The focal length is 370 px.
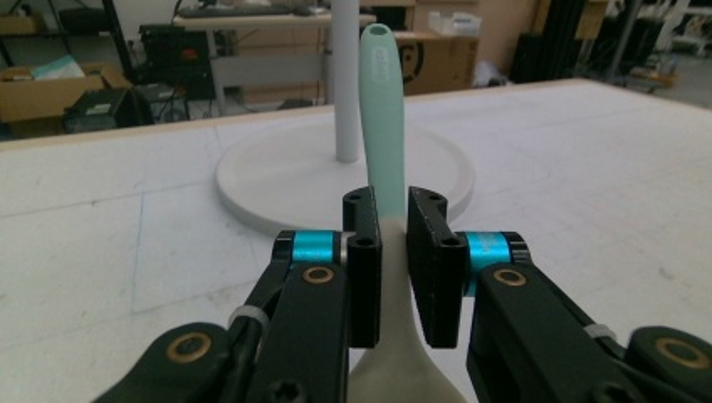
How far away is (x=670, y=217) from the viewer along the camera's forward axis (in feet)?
0.851

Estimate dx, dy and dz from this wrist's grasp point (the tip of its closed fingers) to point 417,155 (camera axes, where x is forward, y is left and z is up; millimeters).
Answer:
(204, -43, 48)

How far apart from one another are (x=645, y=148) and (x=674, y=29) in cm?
575.6

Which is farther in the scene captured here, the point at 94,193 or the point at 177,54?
the point at 177,54

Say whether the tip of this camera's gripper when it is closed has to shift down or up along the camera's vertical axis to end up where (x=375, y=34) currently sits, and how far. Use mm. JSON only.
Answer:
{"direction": "up", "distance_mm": 85}

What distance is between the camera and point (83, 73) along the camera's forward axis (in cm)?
211.5

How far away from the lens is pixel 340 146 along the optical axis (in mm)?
295

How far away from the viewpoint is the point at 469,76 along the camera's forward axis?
1.932 meters

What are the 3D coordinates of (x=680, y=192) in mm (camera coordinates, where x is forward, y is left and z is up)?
(292, -262, 7)

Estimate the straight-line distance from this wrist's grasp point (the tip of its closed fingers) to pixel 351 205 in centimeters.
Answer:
1.9

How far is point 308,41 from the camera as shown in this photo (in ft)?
8.067

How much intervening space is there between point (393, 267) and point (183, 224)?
193mm

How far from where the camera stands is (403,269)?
0.096 meters

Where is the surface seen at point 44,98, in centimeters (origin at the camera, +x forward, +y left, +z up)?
(191.5, 165.0, 54.6)

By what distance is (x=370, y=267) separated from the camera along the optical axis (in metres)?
0.077

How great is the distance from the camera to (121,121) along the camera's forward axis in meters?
1.356

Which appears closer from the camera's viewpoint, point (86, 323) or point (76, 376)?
point (76, 376)

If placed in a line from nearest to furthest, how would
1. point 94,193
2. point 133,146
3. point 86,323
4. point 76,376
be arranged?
point 76,376 < point 86,323 < point 94,193 < point 133,146

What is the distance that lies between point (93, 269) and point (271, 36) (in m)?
2.478

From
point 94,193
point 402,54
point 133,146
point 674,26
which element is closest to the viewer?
point 94,193

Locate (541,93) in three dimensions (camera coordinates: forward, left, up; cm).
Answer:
(54.6, -27.9, 16.3)

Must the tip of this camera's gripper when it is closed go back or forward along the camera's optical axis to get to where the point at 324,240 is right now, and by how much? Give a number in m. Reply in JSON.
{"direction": "back", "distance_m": 0.030}

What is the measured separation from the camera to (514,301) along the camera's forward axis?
0.206ft

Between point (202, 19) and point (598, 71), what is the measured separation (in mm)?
3405

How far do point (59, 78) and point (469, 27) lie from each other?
2.213 meters

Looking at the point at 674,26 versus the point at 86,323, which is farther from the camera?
the point at 674,26

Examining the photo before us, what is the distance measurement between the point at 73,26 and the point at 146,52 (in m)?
0.452
